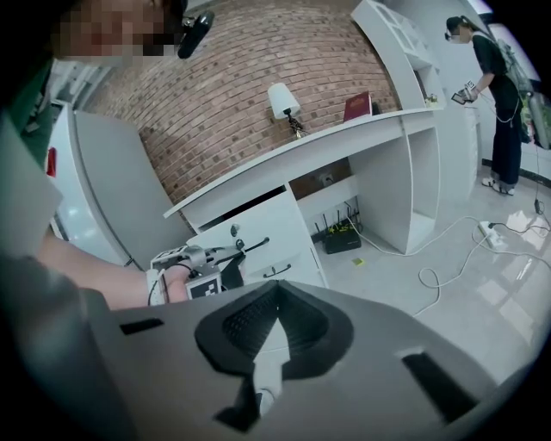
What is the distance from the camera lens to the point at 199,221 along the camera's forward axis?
1.171 ft

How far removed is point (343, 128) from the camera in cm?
24.1

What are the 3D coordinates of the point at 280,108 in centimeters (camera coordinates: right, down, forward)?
(2.4, -57.9, 57.5)

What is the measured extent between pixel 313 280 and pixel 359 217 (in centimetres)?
72.8

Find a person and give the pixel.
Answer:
[497, 95]

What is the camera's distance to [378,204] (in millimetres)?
673

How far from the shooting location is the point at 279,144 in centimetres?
79.2

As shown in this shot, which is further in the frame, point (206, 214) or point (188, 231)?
point (188, 231)

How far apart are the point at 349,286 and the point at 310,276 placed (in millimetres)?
300

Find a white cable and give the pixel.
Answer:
(421, 283)

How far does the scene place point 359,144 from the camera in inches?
12.54

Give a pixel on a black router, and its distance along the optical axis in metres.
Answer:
[343,235], 0.913 metres

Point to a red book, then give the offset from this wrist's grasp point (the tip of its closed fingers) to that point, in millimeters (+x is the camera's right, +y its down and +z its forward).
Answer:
[357,106], offset (439, -635, 387)

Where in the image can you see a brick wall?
[214, 95]

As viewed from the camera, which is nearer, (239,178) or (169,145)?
(239,178)

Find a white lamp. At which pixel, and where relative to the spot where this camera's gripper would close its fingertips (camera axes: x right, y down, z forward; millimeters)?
(280, 102), offset (31, -662, 458)

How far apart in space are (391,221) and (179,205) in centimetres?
96.4

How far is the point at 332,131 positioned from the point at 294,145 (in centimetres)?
9.6

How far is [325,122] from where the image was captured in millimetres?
762

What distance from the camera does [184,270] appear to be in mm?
168

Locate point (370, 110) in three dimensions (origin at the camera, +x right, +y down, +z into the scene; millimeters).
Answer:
(449, -503, 430)

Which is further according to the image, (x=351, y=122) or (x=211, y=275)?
(x=351, y=122)

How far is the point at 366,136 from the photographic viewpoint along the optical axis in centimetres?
30.7
